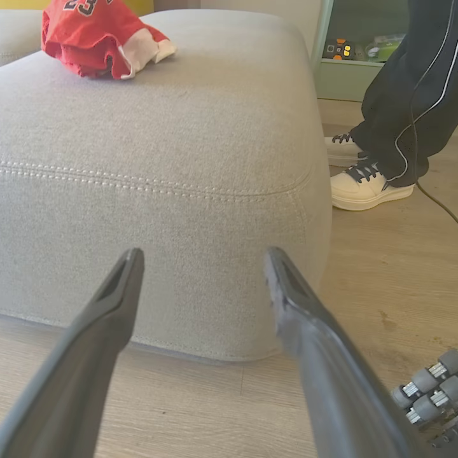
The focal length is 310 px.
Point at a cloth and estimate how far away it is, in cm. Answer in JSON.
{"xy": [100, 40], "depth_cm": 34.6}
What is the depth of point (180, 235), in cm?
27.9
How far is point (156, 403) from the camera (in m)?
0.445
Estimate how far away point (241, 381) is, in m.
0.472
